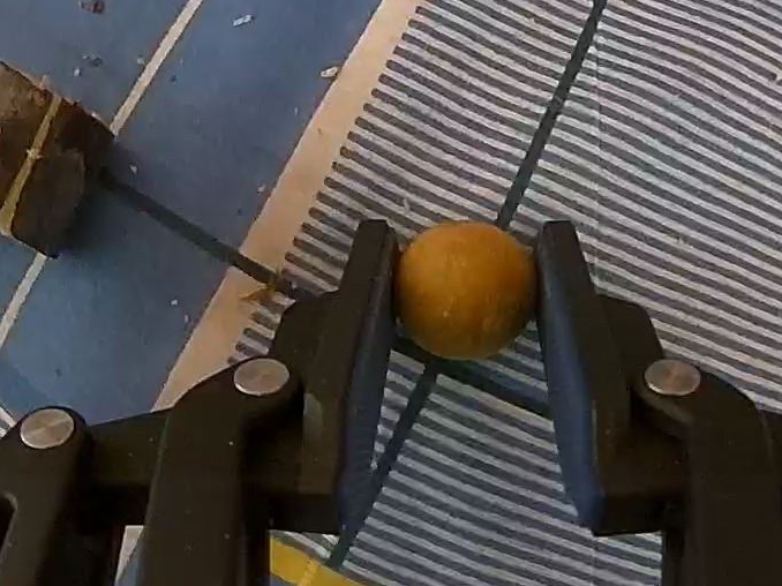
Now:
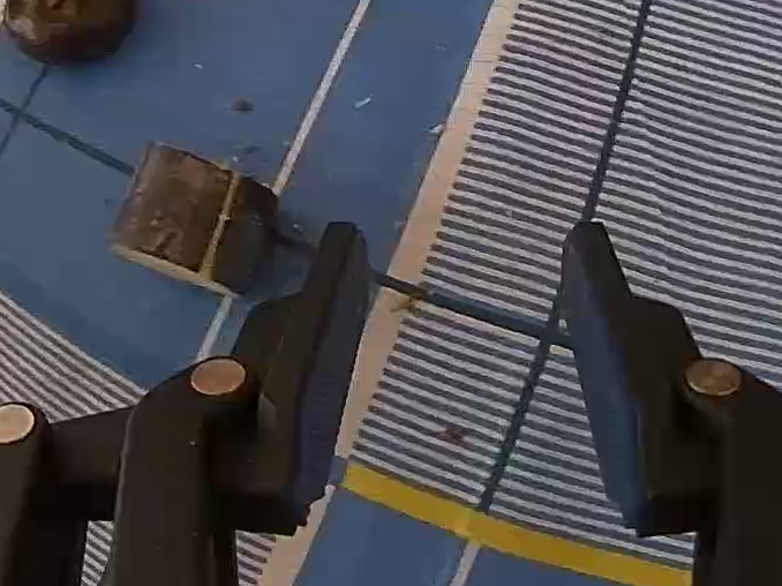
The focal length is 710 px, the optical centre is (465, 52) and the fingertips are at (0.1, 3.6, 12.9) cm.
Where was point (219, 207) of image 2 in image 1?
[29, 139]
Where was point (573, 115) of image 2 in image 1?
[508, 85]
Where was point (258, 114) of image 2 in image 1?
[112, 19]
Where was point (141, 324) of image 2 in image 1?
out of view
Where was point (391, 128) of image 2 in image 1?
[273, 60]
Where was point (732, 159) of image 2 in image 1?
[698, 164]
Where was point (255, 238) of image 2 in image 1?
[74, 183]
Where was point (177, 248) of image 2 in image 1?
out of view
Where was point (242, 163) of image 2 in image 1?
[80, 79]
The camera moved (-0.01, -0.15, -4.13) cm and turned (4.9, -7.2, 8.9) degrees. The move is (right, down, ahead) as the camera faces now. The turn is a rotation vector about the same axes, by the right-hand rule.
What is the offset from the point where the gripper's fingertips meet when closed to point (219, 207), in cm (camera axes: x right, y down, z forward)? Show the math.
In image 1: (29, 139)
Lens distortion: too large to triangulate
Depth: about 14.4 cm
Right of the camera: about -5.3 cm
Down from the camera: about 3.3 cm
Offset = (right, down, depth) - fingertips = (-5.3, 3.3, 14.4) - (0.1, 3.6, 12.9) = (-5.4, -0.3, 1.5) cm
Between the fingers? no
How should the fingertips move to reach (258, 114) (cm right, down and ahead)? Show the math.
In image 1: (112, 19)
Lens distortion: too large to triangulate
Depth: about 18.6 cm
Right of the camera: about -5.6 cm
Down from the camera: about 1.7 cm
Offset = (right, down, depth) - fingertips = (-5.6, 1.7, 18.6) - (0.1, 3.6, 12.9) = (-5.7, -1.9, 5.7) cm
Between the fingers? no
